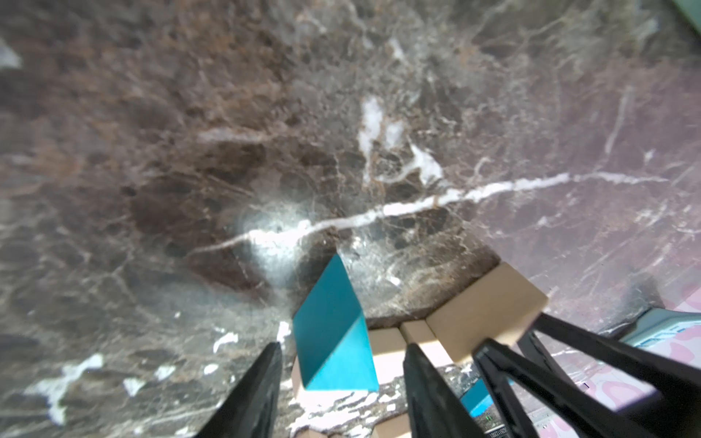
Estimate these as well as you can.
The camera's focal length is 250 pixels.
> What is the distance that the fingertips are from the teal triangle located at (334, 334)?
16 mm
